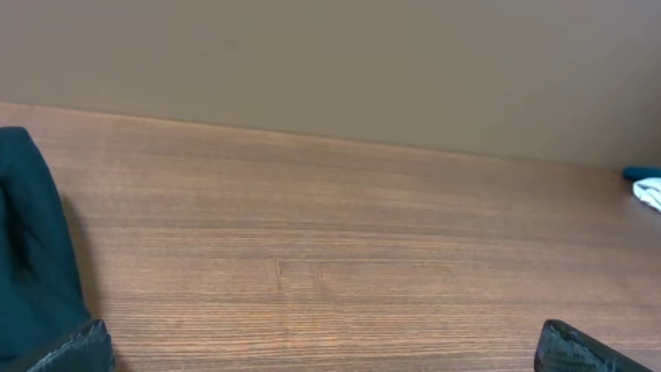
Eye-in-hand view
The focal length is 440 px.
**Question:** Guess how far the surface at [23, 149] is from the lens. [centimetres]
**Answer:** 33.6

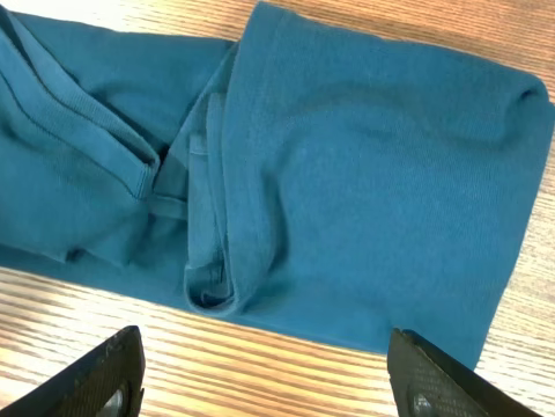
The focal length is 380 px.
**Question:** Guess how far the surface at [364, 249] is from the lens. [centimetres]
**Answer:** 20.7

